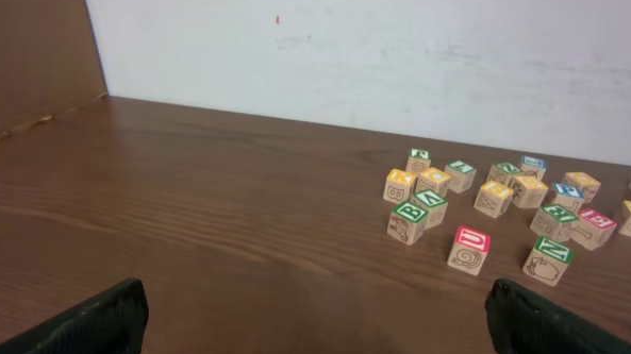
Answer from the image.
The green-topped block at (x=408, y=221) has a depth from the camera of 35.3 centimetres.
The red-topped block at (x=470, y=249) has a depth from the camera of 32.3 centimetres.
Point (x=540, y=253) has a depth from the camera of 32.2 centimetres.
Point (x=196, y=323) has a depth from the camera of 27.0 centimetres.
